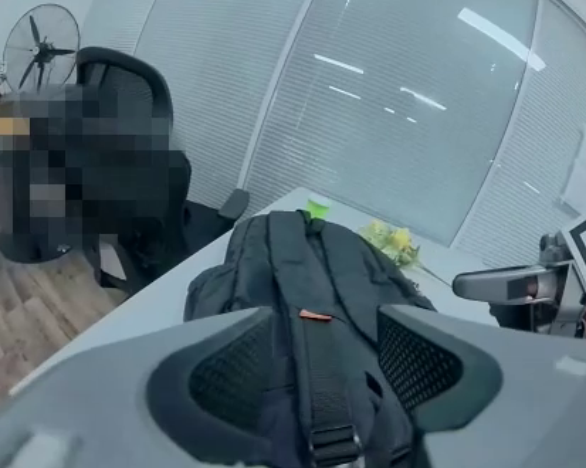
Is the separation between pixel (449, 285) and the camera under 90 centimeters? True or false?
True.
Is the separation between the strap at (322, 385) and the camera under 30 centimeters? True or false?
True.
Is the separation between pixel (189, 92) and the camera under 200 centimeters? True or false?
True.
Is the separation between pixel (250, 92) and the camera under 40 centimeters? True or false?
False.
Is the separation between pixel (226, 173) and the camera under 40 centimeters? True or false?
False.
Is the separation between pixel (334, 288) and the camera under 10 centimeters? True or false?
False.
